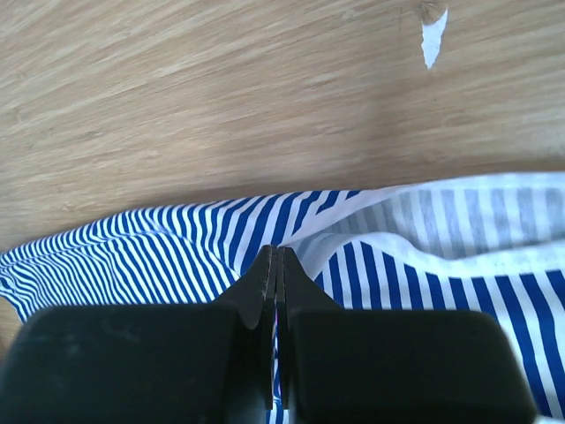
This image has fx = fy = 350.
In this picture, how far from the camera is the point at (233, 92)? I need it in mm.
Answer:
I'd estimate 182 mm.
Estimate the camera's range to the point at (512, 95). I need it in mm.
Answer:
Around 130 mm.
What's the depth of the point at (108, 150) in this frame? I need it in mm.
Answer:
Somewhere near 240 mm.
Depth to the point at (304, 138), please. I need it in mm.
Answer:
Its depth is about 173 mm.
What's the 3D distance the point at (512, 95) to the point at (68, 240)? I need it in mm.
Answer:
About 322 mm, straight-line.
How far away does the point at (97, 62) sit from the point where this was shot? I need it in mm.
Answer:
218 mm from the camera.
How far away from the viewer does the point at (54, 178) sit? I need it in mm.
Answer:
281 mm from the camera.
